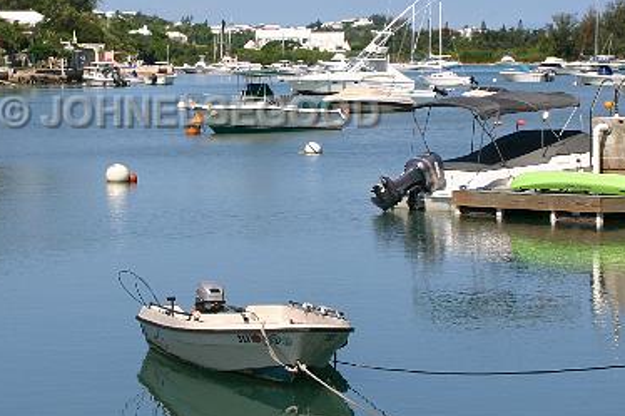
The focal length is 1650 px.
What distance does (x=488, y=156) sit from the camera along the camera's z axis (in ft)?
189

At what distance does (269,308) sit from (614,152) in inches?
1032

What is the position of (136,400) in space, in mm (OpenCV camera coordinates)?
(-2779, 3029, 26034)

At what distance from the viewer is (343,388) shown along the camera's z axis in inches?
1067

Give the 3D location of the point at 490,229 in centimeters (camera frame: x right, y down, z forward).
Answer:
(512, 61, 4821)

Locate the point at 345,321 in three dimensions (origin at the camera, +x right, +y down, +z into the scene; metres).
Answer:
(0.52, 1.82, 26.73)

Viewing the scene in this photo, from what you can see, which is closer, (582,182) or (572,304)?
(572,304)

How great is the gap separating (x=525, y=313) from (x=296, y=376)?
9.15 metres

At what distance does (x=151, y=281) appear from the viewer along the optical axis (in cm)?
3860

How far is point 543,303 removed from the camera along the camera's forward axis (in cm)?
3594

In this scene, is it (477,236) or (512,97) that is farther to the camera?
(512,97)

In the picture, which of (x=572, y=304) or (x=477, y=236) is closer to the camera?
(x=572, y=304)

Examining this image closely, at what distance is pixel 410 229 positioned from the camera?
49.0 meters

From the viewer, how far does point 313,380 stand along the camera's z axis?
27.3 m

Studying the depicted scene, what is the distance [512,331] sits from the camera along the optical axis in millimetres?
32707

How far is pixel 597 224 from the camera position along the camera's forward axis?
4776 centimetres

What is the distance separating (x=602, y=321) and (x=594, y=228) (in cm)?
1460

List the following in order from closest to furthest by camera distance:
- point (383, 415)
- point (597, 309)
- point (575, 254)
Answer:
point (383, 415) < point (597, 309) < point (575, 254)

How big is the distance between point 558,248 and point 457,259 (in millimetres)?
3356

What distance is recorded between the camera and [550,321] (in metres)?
33.8

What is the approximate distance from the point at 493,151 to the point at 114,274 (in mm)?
21419

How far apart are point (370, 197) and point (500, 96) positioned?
660 cm

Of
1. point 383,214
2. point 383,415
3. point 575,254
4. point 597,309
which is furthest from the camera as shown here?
point 383,214
